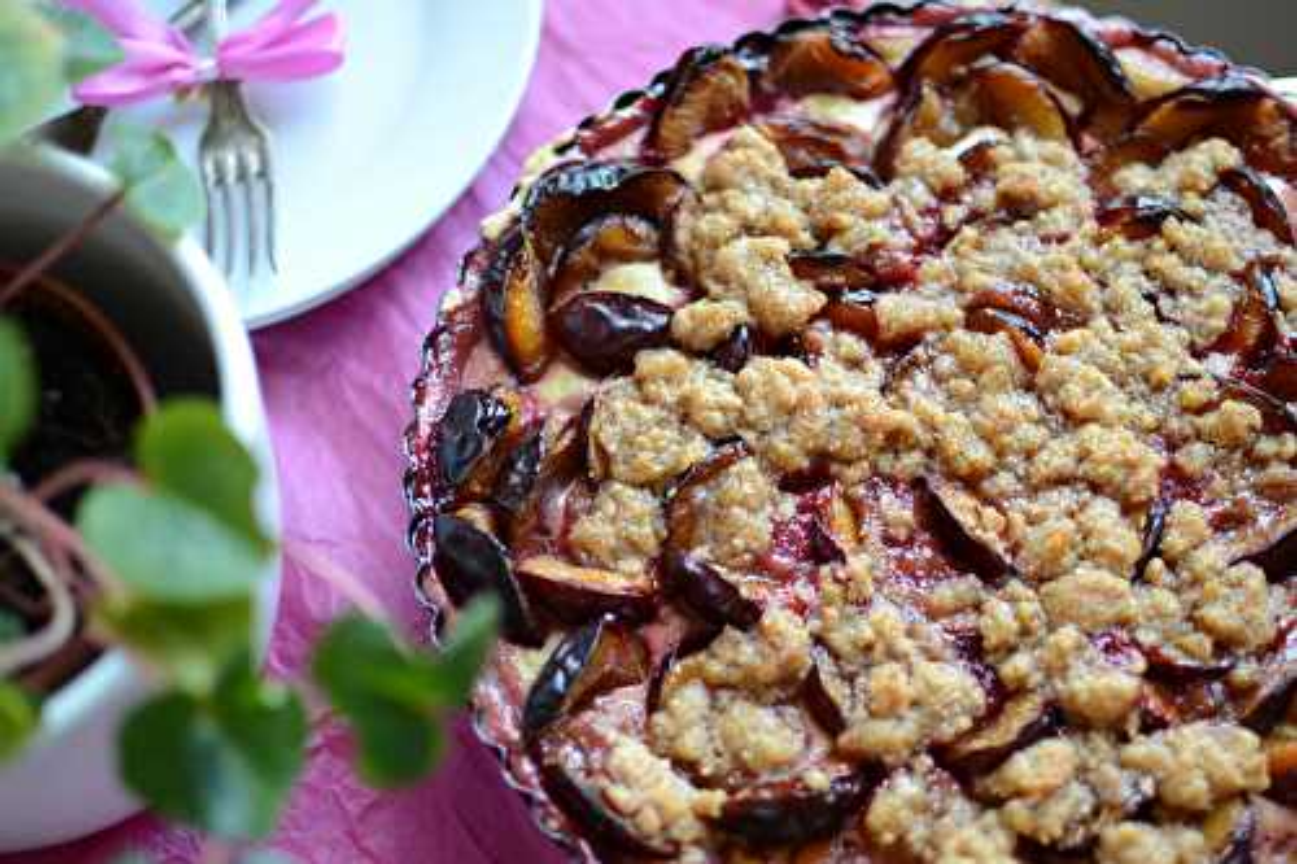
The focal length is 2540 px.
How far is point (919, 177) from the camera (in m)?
0.74
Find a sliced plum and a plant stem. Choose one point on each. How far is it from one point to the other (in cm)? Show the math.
Sliced plum: at (795, 808), depth: about 62.5 cm
Plant stem: at (110, 341), depth: about 57.3 cm
Gap across the image: about 19.4 cm
Depth gap = 62.5 - 57.3 = 5.2 cm
Distance = sqrt(gap across the image^2 + depth gap^2) = sqrt(19.4^2 + 5.2^2) = 20.1 cm
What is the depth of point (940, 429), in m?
0.69
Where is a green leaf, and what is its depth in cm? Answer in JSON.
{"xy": [167, 546], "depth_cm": 46.5}
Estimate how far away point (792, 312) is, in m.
0.70
